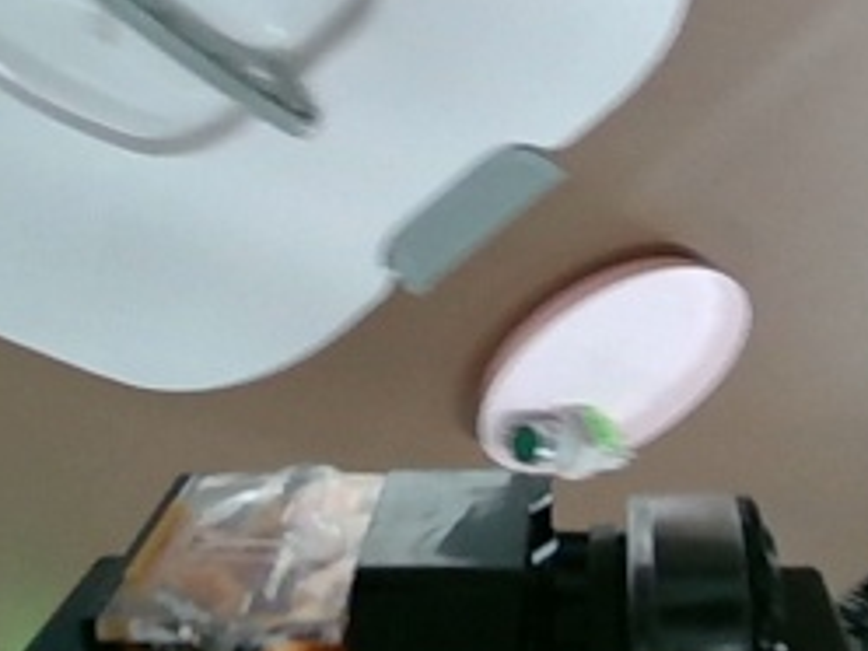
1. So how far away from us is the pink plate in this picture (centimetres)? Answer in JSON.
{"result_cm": 82.6}
